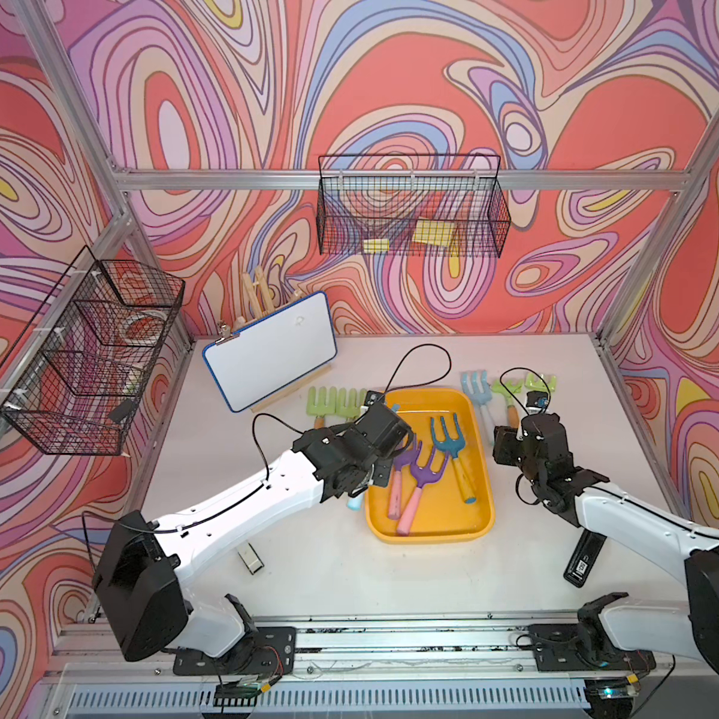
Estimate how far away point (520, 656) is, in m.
0.749
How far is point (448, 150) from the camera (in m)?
0.896
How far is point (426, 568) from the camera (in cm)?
83.8
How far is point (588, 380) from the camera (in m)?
1.133
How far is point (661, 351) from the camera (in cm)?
103.1
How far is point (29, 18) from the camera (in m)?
0.690
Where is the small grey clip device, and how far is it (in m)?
(257, 565), 0.822 m
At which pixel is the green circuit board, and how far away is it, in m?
(243, 691), 0.718 m
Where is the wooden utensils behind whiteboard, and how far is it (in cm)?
(254, 298), 90.7 cm
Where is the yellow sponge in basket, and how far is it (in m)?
(439, 233), 0.914 m
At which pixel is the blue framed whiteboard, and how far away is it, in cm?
(283, 338), 92.8 cm
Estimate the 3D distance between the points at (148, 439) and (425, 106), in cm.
95.9
